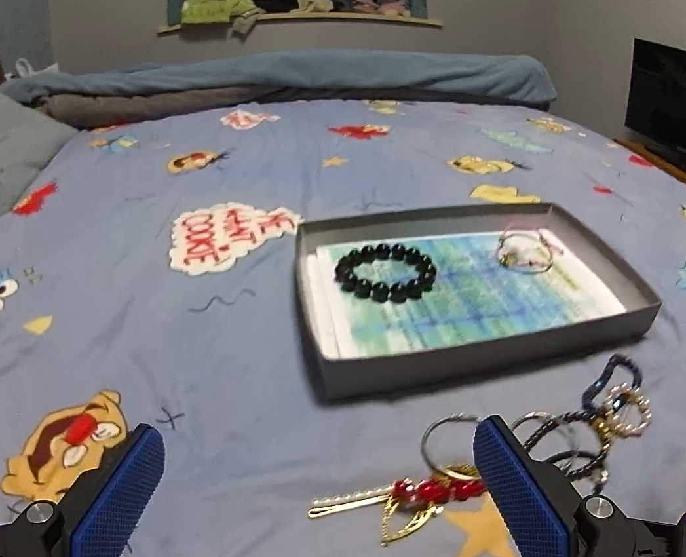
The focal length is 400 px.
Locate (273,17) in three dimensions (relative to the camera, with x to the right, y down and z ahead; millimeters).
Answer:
(-359, -1468, 1888)

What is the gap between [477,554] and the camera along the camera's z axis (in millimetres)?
159

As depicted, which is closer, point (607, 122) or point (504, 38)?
point (607, 122)

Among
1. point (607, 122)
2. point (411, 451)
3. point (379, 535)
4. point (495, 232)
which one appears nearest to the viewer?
point (379, 535)

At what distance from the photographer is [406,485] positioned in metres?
0.19

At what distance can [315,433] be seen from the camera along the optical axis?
227 millimetres

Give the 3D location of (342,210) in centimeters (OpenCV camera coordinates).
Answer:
(0.0, -8.1, 48.0)

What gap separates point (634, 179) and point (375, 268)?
666 mm

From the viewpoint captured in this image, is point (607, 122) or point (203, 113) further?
point (607, 122)

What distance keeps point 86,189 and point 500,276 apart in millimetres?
623

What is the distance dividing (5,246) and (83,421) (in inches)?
14.23

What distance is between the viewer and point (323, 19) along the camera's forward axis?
1.97 m

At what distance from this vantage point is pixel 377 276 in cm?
36.5

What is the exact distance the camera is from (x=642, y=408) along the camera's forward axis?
0.22m

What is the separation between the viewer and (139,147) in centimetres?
75.0

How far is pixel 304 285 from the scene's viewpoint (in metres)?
0.32

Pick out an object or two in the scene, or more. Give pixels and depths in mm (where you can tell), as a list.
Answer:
- black bead bracelet [384, 273]
- shallow grey tray [485, 364]: 254 mm
- blue cartoon-print sheet [189, 354]: 280 mm
- thin pink cord bracelet [524, 248]

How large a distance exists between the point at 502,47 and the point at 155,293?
2671 mm
